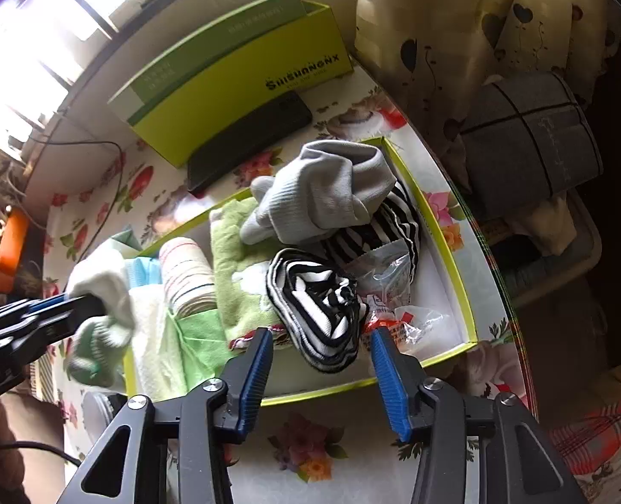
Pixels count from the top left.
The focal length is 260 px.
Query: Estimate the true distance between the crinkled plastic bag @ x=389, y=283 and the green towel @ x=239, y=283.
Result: Roughly 9.3 cm
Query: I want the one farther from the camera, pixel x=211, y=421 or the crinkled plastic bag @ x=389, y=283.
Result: The crinkled plastic bag @ x=389, y=283
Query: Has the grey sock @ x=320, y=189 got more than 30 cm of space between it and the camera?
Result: No
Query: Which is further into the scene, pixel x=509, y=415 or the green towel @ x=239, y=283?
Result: The green towel @ x=239, y=283
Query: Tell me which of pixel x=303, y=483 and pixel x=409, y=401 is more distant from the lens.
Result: Pixel x=303, y=483
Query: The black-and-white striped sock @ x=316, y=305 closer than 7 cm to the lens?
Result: No
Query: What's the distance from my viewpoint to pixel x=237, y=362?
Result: Roughly 9.2 cm
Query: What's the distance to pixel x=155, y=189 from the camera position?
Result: Roughly 33.2 cm
